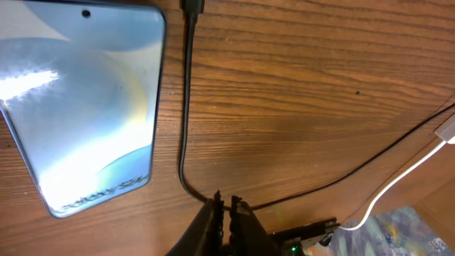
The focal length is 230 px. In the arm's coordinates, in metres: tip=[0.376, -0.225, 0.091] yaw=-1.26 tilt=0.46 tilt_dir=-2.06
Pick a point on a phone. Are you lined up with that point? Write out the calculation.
Phone: pixel (81, 48)
Spot straight below the gripper: (181, 82)
Error right in the picture ≈ -0.047 m
Error up in the picture ≈ 0.039 m
Picture right, in the arm's axes = (cos(yaw), sin(yaw)) = (cos(-1.26), sin(-1.26)) = (0.306, -0.952)
Picture up, in the arm's axes = (-sin(yaw), cos(yaw)) = (0.952, 0.306)
Move = error right × picture right + error up × picture up = -0.047 × (0.306, -0.952) + 0.039 × (0.952, 0.306) = (0.023, 0.057) m
Target = tip + move = (0.376, -0.225) + (0.023, 0.057) = (0.399, -0.168) m
Distance to move = √(0.023² + 0.057²) = 0.061 m
Lined up (within 0.02 m)? 0.061 ≥ 0.02, so no
